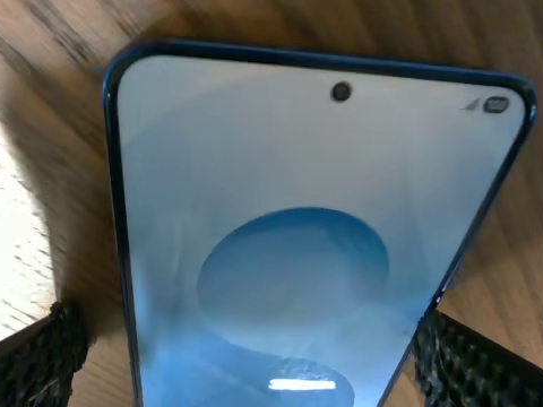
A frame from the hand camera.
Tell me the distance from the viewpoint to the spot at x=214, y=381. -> That's 0.106m.
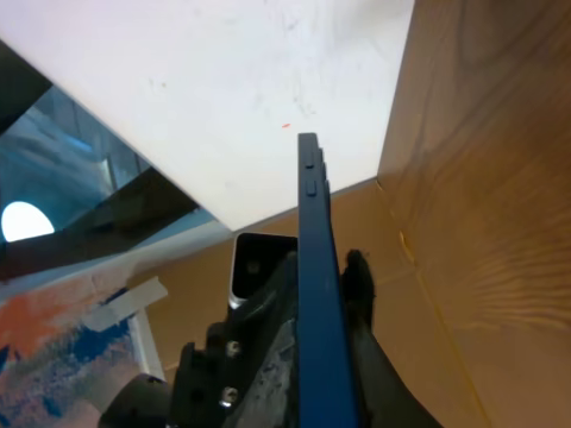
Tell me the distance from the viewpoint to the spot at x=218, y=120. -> That's 0.475m.
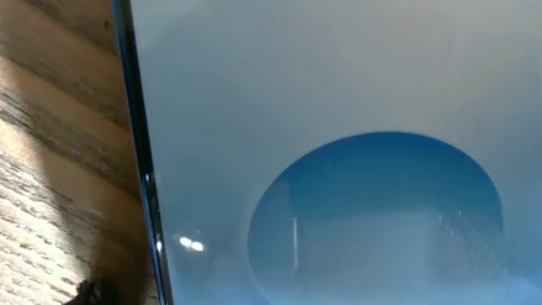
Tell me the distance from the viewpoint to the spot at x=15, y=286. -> That's 0.100m.
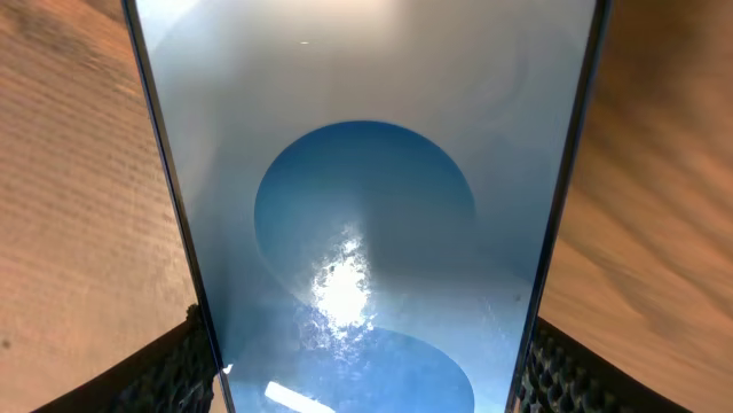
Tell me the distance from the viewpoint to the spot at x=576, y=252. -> That's 0.127m.
